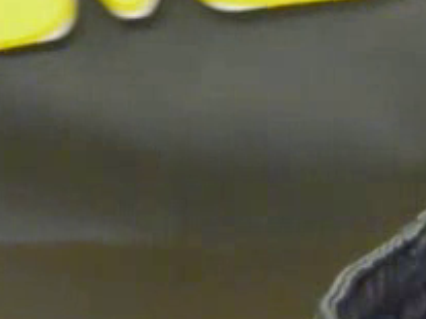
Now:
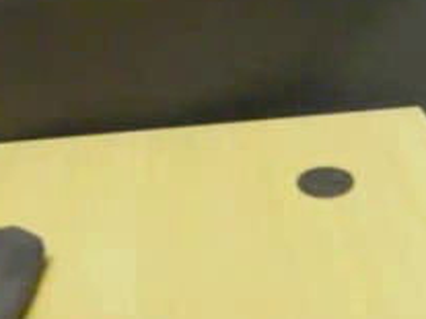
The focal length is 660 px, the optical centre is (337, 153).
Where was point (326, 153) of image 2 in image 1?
out of view
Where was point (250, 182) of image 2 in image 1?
out of view
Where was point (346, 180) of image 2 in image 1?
out of view
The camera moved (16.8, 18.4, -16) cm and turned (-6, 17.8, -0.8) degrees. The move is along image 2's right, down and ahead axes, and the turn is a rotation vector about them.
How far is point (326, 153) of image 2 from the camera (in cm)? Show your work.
In image 1: out of view, so can't triangulate
Depth by eye ≈ 67.7 cm
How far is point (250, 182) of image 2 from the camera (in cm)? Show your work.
In image 1: out of view, so can't triangulate
Depth by eye ≈ 62.8 cm
